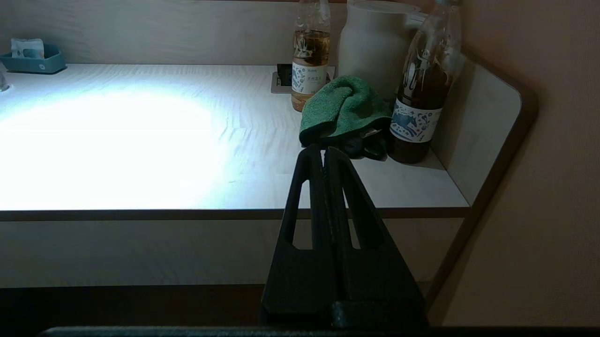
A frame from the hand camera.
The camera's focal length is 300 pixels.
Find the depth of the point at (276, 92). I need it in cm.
65.0 centimeters
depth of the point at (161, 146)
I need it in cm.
47.7 centimeters
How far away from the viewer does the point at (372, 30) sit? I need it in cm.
46.9 centimeters
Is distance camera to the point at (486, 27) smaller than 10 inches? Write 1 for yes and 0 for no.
0
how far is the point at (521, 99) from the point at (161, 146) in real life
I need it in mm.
480 millimeters
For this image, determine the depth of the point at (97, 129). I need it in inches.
20.1 inches
